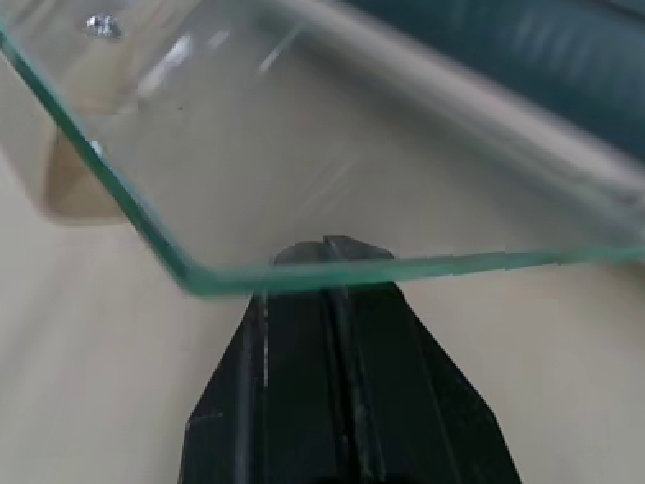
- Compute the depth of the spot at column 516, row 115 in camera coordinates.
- It's 19.0 centimeters away.
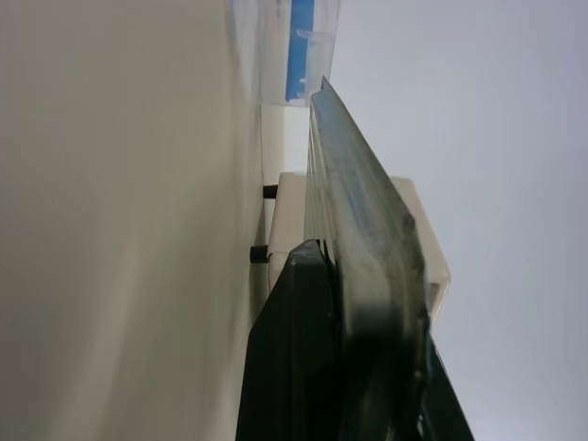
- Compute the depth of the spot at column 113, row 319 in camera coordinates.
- It's 6.6 centimeters away.
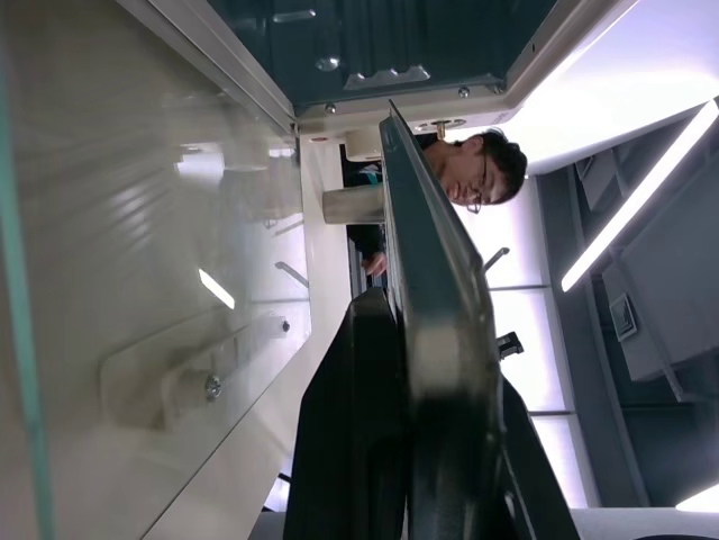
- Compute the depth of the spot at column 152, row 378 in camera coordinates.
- It's 16.9 centimeters away.
